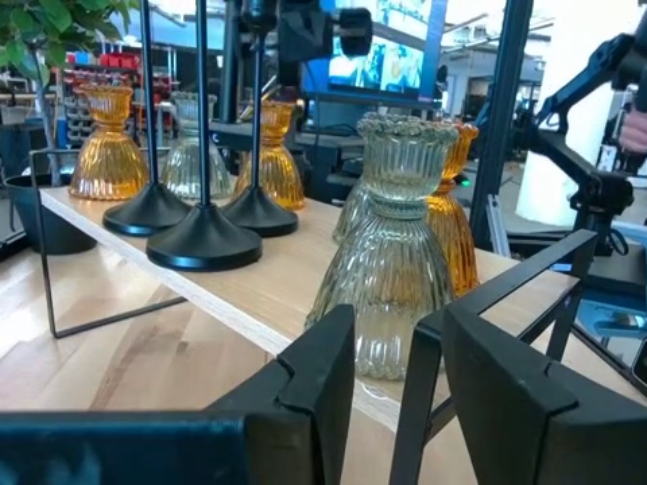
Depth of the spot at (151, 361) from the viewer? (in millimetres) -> Somewhere near 496 mm.
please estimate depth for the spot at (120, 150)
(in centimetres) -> Its depth is about 39.1 cm.
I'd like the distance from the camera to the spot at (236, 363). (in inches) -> That's 19.5 in.
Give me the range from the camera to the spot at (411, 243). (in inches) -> Estimated at 6.2 in.
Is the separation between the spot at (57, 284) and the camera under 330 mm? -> no
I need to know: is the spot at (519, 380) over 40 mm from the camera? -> yes
